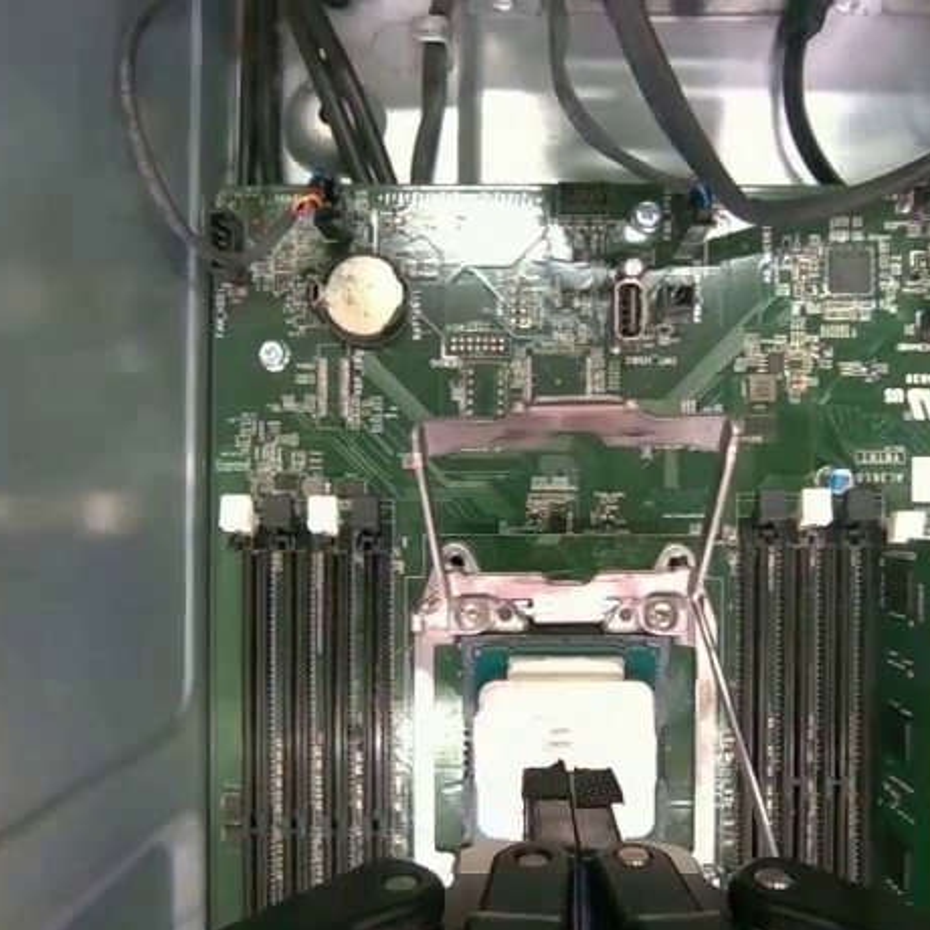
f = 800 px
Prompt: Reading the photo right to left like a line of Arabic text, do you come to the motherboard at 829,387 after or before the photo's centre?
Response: Before

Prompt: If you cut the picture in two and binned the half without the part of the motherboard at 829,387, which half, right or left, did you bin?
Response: Left

